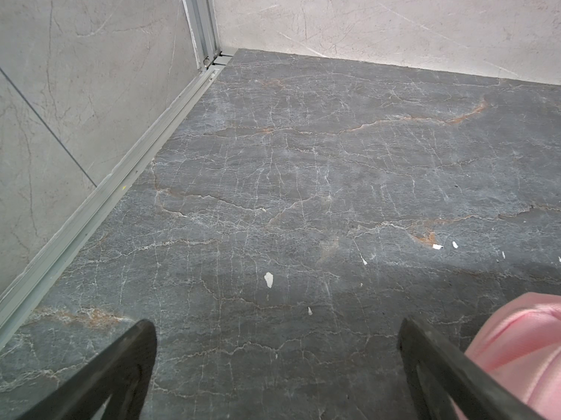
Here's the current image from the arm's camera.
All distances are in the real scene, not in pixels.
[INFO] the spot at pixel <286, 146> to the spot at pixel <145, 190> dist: 5.5 in
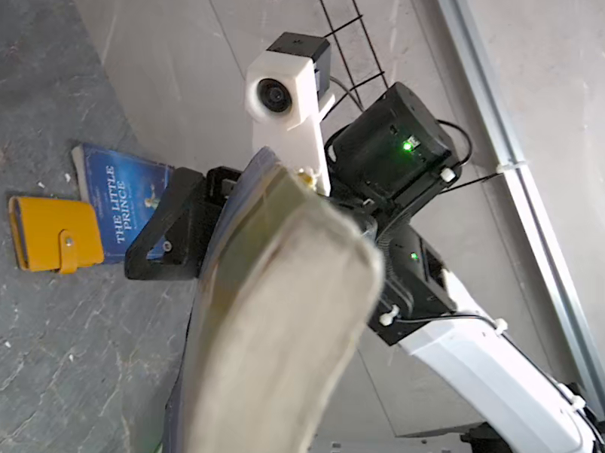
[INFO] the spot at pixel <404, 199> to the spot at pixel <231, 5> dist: 19.7 in
